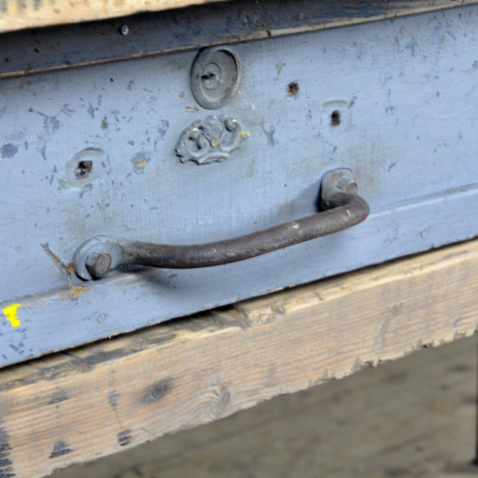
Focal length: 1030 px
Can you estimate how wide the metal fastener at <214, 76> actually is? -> 1.3 inches
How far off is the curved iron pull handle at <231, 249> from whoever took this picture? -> 21.3 inches
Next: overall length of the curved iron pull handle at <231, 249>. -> 6.2 inches
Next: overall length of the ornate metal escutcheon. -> 1.5 inches
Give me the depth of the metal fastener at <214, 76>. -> 21.4 inches
